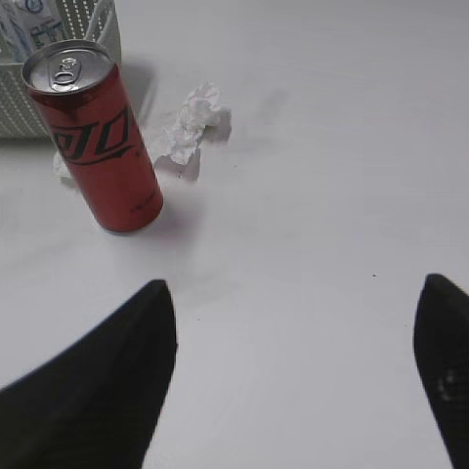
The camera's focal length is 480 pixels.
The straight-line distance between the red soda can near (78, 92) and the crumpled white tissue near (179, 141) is 15.2 cm.
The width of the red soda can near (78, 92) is 5.4 cm.
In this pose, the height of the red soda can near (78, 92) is 13.8 cm.
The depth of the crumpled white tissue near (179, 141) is 43.3 cm.
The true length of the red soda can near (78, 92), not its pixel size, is 14.4 cm.
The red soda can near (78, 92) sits 28.2 cm from the camera.
